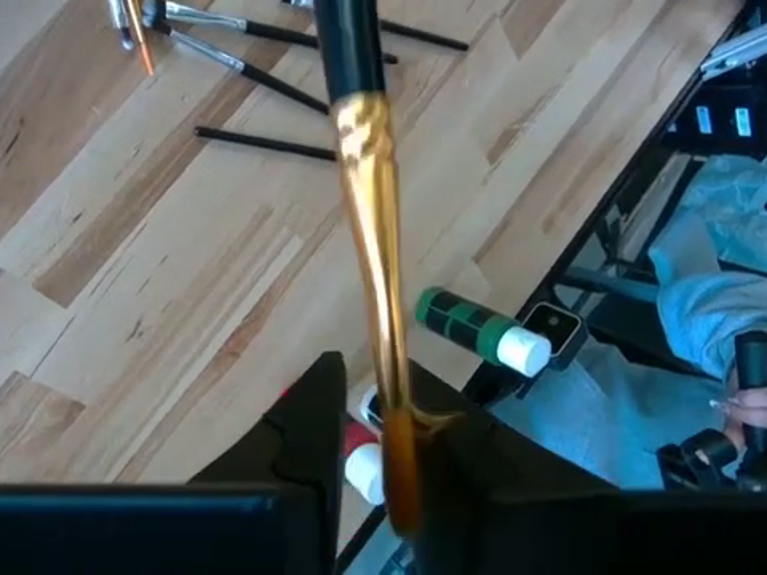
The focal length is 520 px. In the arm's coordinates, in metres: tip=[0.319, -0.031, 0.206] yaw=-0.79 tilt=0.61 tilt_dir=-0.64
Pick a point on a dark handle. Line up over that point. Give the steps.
Dark handle: pixel (251, 71)
Going straight down, the gripper lands at: (119, 248)
Error right in the picture: about 0.072 m
Error up in the picture: about 0.089 m
Picture right, in the arm's axes = (cos(yaw), sin(yaw)) = (cos(-0.79), sin(-0.79)) = (0.704, -0.710)
Picture up, in the arm's axes = (-sin(yaw), cos(yaw)) = (0.710, 0.704)
Move = error right * picture right + error up * picture up = 0.072 * (0.704, -0.710) + 0.089 * (0.710, 0.704) = (0.114, 0.012) m
Goal = tip + move = (0.319, -0.031) + (0.114, 0.012) = (0.433, -0.019) m
Length of the move = sqrt(0.114^2 + 0.012^2) = 0.115 m
Lined up before moving (within 0.02 m)? 0.115 >= 0.02, so no
